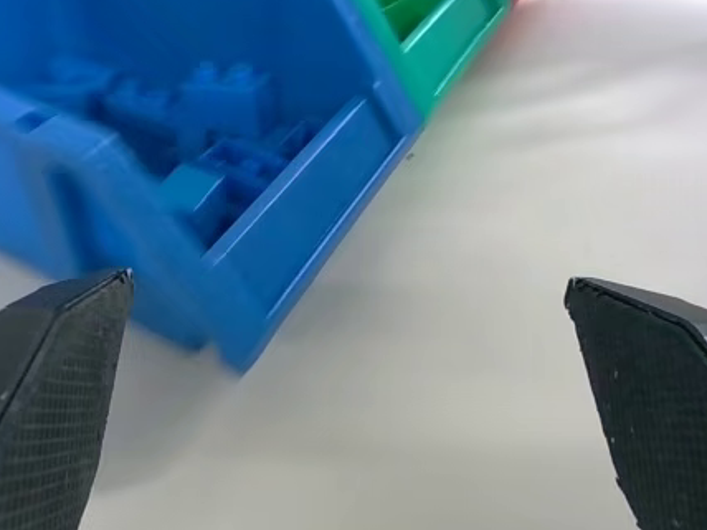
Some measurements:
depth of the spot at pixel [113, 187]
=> ~5.6 inches
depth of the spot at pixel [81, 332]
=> ~3.1 inches
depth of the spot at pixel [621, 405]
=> ~3.5 inches
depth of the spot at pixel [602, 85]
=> ~12.8 inches
